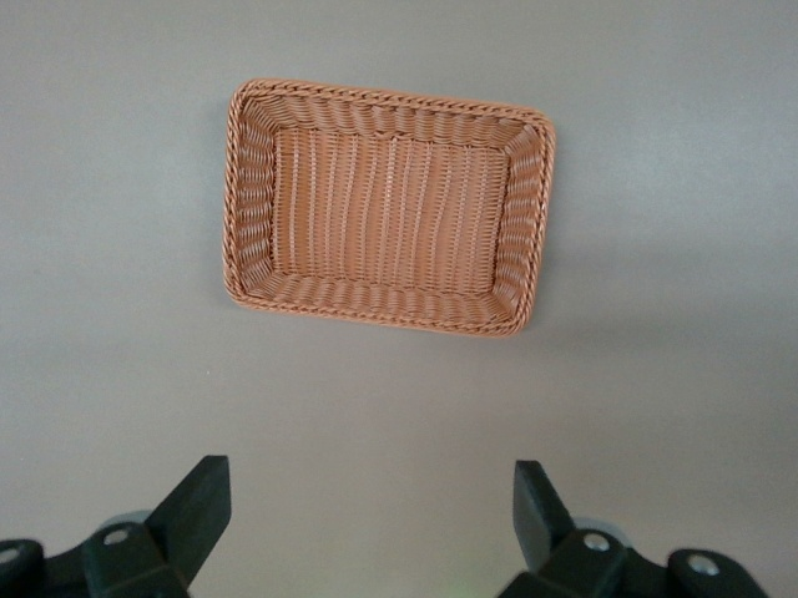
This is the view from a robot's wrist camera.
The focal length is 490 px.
Looking at the wrist camera feed, what's the up/down separation between the brown wicker basket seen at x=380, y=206 and the gripper's pointing line in m? Count up as positive.
0.142
Moving forward 0.9 metres along where it's aimed, does the hand stay short of the brown wicker basket? Answer yes or no.
No.
